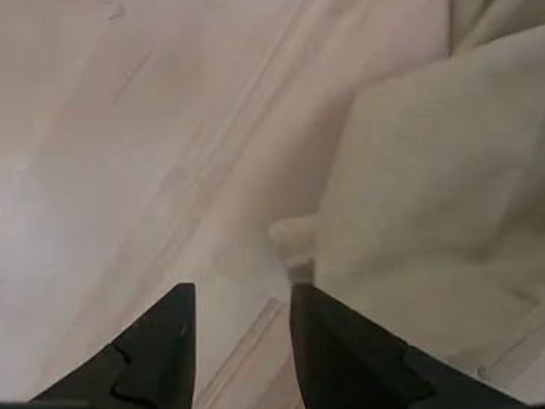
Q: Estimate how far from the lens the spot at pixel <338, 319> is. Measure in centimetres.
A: Estimated at 8.8 cm.
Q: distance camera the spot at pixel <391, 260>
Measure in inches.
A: That's 6.9 in.
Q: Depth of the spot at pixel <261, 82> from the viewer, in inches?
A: Maybe 7.2 in.
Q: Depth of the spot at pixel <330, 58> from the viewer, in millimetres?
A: The spot at pixel <330, 58> sits about 191 mm away.
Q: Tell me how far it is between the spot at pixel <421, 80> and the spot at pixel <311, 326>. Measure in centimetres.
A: I'd say 12.6 cm.
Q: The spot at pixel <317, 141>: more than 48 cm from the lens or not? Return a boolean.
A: false
